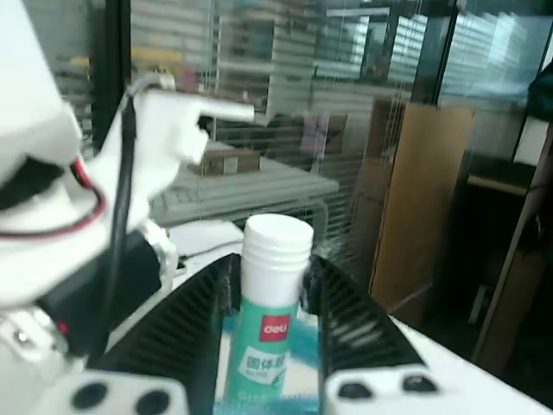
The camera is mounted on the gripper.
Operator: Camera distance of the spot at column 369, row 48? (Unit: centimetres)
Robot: About 100.4 cm.
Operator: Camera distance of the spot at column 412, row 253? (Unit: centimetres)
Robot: About 132.4 cm.
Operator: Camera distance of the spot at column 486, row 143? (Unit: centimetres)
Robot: About 158.4 cm.
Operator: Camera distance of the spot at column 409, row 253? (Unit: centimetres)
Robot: About 131.4 cm.
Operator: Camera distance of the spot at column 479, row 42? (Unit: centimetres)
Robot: About 133.1 cm.
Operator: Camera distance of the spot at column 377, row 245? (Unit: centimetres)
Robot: About 119.2 cm.
